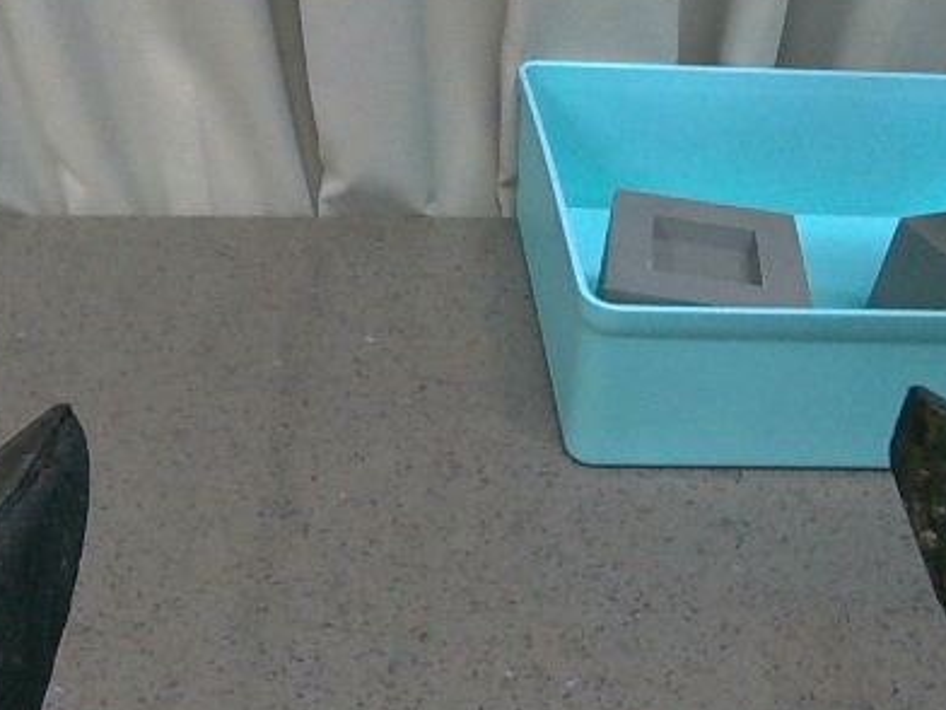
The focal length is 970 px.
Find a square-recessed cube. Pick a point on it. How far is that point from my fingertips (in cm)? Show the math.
Where the fingertips would meet: at (485, 427), depth: about 10.2 cm
Square-recessed cube: at (674, 249), depth: about 47.4 cm
Ahead = object depth - fingertip depth = 47.4 - 10.2 = 37.2 cm
Right of the fingertips: about 13.1 cm
Down from the fingertips: about -2.0 cm
Total distance = sqrt(ahead^2 + right^2 + down^2) = sqrt(37.2^2 + 13.1^2 + (-2.0)^2) = 39.5 cm
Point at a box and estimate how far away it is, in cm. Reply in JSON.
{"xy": [708, 363], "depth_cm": 40.3}
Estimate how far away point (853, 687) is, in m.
0.362
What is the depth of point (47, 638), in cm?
8.9
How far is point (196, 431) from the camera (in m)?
0.466
